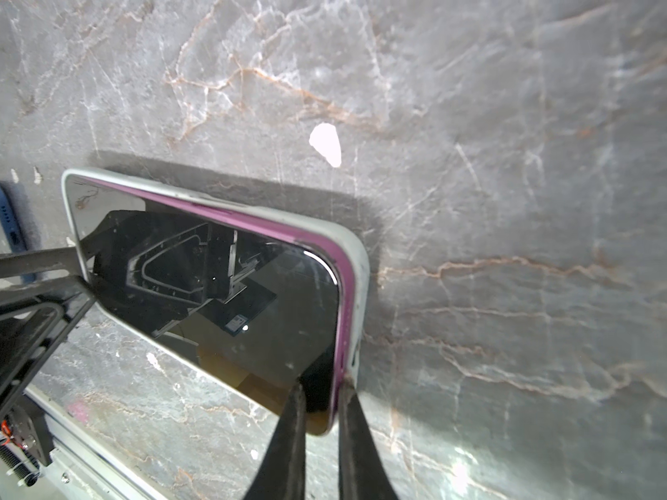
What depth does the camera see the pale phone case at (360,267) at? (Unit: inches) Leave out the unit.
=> 3.3
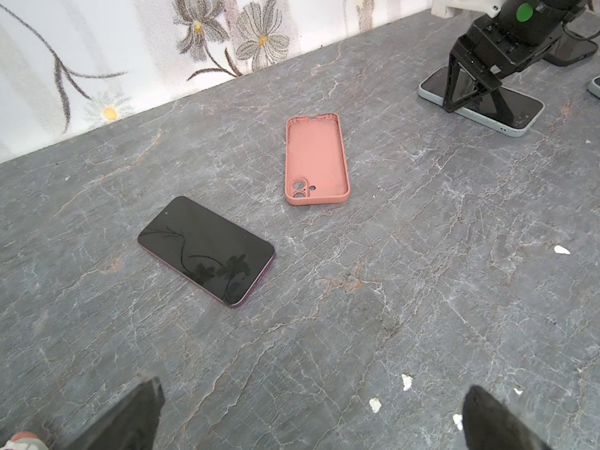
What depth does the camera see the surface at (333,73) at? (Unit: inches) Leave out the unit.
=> 19.5
